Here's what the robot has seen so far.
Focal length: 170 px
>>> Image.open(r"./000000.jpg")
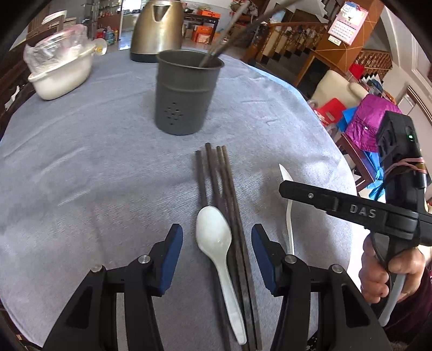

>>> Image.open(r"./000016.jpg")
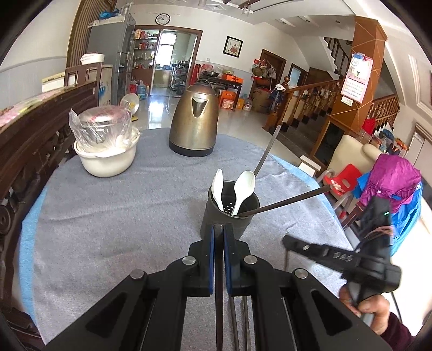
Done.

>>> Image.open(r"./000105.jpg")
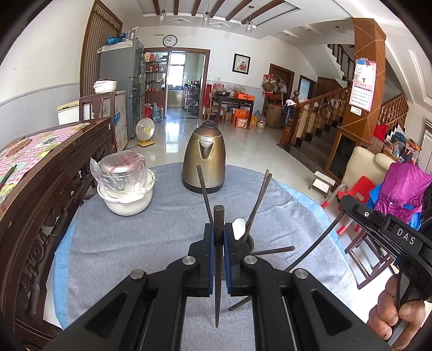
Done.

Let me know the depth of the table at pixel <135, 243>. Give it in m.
0.363 meters

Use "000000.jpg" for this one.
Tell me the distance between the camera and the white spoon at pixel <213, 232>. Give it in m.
0.149 meters

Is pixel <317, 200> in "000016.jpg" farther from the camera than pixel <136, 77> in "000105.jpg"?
no

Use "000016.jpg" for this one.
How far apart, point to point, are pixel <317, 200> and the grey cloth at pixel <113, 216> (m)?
0.548 meters

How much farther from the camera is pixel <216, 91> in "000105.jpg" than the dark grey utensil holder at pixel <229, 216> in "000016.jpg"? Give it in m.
3.551 meters

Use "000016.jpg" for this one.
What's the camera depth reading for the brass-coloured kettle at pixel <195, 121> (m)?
0.442 meters

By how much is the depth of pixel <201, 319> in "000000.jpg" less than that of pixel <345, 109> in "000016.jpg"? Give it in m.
1.345 meters

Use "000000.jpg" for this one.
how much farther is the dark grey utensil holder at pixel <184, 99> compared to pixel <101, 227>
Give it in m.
0.028 meters

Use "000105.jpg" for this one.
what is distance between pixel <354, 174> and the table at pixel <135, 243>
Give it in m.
2.023 meters

